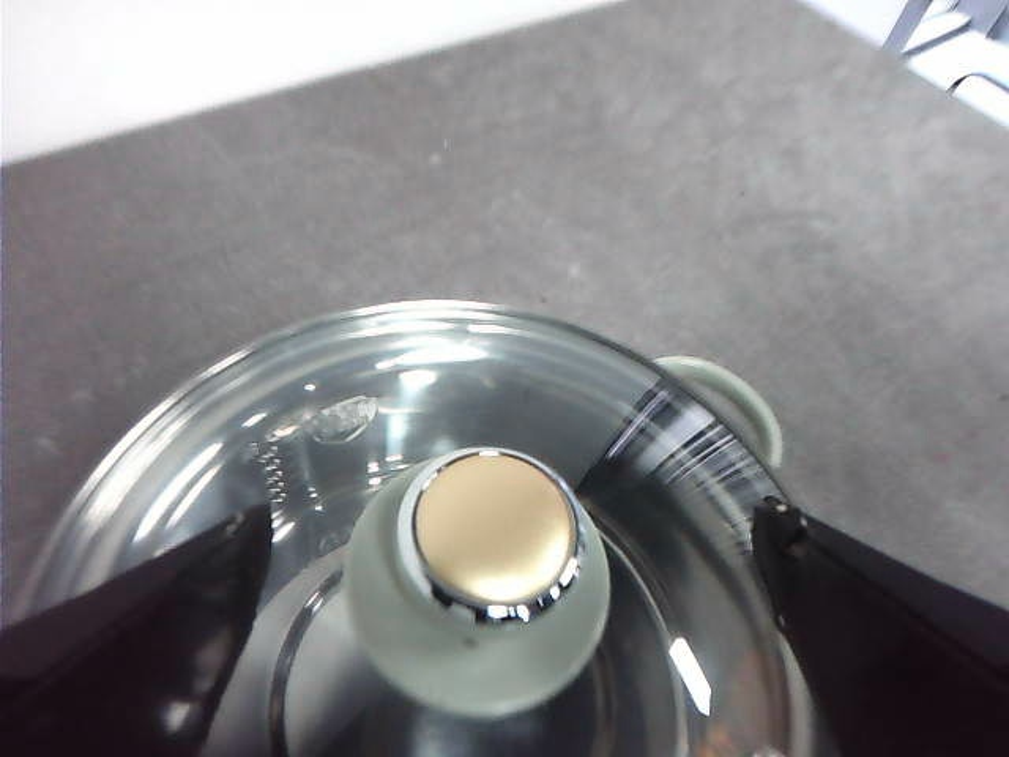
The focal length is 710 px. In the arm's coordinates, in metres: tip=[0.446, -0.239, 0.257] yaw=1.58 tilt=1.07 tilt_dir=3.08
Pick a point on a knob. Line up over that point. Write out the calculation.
Knob: pixel (481, 590)
Going straight down, the gripper lands at: (488, 629)
Gap right in the image ~ -0.002 m
Gap up in the image ~ 0.008 m
Image right, in the arm's axes = (cos(yaw), sin(yaw)) = (cos(1.58), sin(1.58)) = (-0.009, 1.000)
Image up, in the arm's axes = (-sin(yaw), cos(yaw)) = (-1.000, -0.009)
Move = gap right * image right + gap up * image up = -0.002 * (-0.009, 1.000) + 0.008 * (-1.000, -0.009) = (-0.008, -0.002) m
New position = tip + move = (0.446, -0.239) + (-0.008, -0.002) = (0.438, -0.241) m
Length of the move = sqrt((-0.008)**2 + (-0.002)**2) = 0.008 m
Lined up before moving (within 0.02 m)? 0.008 < 0.02, so yes
